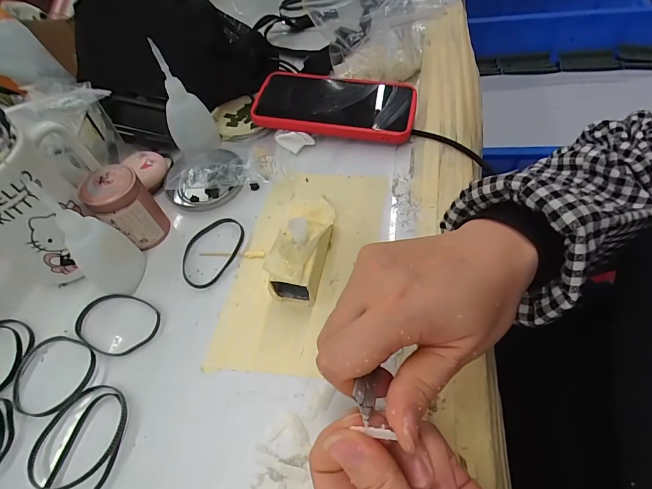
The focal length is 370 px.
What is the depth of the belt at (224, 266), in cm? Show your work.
Endpoints: (235, 219), (186, 282)
Physical size ≈ 7.0 cm
Size in pixels = √((235 − 186)² + (282 − 219)²) = 80 px
Depth = focal length × physical size ÷ size in pixels = 370 × 7.0 ÷ 80 = 32.4 cm
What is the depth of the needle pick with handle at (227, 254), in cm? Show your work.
Endpoints: (199, 255), (265, 254)
Physical size ≈ 5.7 cm
Size in pixels = √((265 − 199)² + (255 − 254)²) = 66 px
Depth = focal length × physical size ÷ size in pixels = 370 × 5.7 ÷ 66 = 32.0 cm
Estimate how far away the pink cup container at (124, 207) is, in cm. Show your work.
Endpoints: (93, 171), (162, 241)
Physical size ≈ 8.4 cm
Size in pixels = √((162 − 93)² + (241 − 171)²) = 98 px
Depth = focal length × physical size ÷ size in pixels = 370 × 8.4 ÷ 98 = 31.7 cm
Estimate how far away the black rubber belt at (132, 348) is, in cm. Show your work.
Endpoints: (74, 325), (160, 325)
Physical size ≈ 6.8 cm
Size in pixels = 160 − 74 = 86 px
Depth = focal length × physical size ÷ size in pixels = 370 × 6.8 ÷ 86 = 29.3 cm
